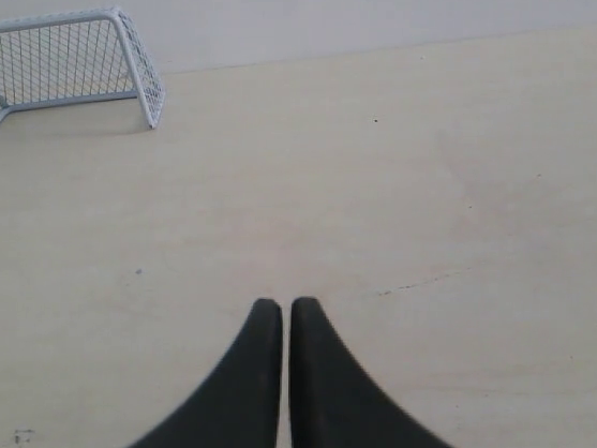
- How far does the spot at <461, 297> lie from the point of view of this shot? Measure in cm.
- Looks like 34.0 cm.
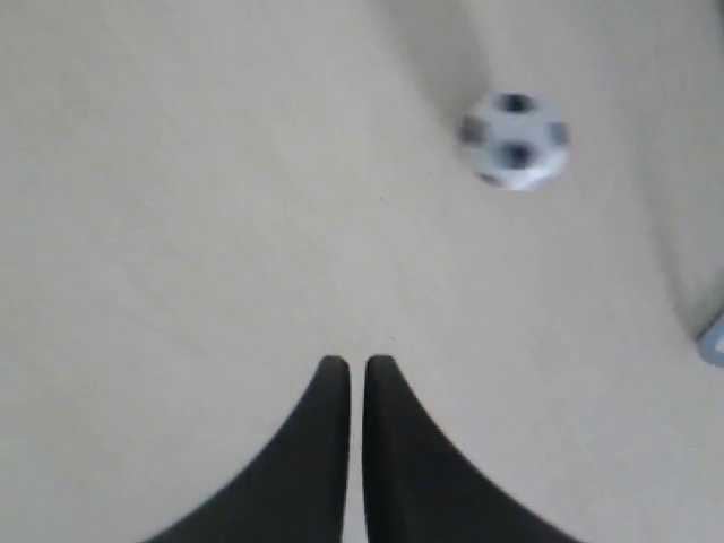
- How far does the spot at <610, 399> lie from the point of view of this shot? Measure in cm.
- Looks like 25.7 cm.
